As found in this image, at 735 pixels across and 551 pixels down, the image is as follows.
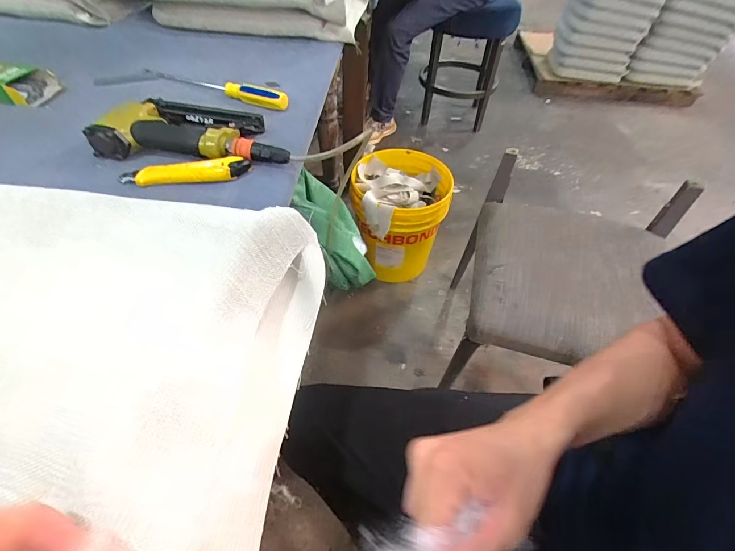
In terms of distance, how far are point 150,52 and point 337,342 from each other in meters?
0.882

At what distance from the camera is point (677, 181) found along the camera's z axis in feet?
6.463

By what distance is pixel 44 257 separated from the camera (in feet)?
0.996

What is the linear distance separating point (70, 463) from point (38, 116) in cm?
62.7

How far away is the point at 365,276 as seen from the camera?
32.77 inches

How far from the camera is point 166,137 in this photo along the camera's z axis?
0.523 metres

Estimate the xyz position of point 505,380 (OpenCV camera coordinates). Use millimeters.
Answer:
(441, 336, 1207)

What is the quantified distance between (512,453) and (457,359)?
1.867 ft

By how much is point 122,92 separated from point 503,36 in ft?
7.010

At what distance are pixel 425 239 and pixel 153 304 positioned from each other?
1041mm

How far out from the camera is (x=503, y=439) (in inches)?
10.60

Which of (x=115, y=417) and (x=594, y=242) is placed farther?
(x=594, y=242)

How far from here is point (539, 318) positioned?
75.0cm

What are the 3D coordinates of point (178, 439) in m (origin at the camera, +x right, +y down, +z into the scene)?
(-0.113, 0.098, 0.225)

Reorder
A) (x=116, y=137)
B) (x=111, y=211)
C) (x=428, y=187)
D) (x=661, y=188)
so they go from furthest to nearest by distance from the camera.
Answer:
(x=661, y=188) → (x=428, y=187) → (x=116, y=137) → (x=111, y=211)

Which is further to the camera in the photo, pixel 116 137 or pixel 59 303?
pixel 116 137

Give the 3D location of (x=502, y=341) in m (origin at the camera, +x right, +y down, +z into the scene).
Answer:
(0.274, 0.134, 0.763)

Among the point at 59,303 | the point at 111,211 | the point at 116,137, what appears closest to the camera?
the point at 59,303

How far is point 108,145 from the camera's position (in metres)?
0.499

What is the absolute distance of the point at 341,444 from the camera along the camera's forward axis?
52.5cm

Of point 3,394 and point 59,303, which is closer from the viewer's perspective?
point 3,394

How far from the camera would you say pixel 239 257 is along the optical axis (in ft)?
1.047

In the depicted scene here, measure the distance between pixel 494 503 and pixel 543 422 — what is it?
0.273 feet
